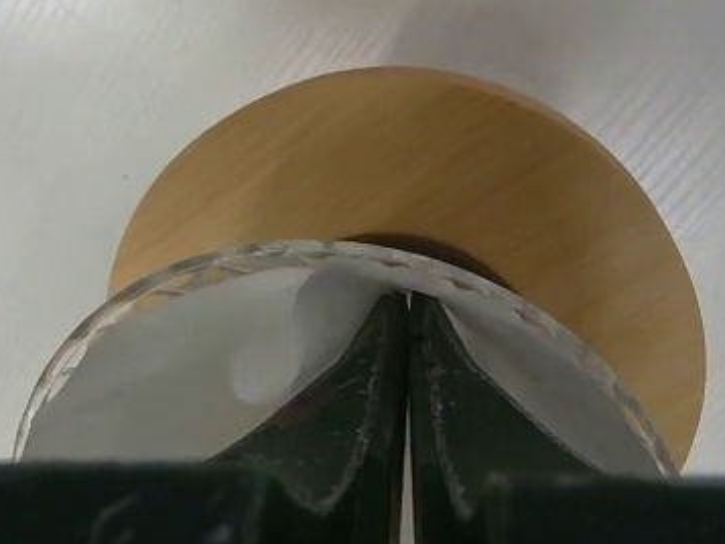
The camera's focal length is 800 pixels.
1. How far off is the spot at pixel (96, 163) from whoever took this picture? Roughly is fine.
315 millimetres
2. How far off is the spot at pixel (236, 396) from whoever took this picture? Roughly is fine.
120 millimetres
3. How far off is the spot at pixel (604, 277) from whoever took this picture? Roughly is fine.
144 millimetres
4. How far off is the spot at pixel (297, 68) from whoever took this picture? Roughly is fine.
285 millimetres
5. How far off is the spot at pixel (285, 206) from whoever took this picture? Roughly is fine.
151 millimetres
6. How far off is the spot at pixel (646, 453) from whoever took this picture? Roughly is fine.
105 millimetres
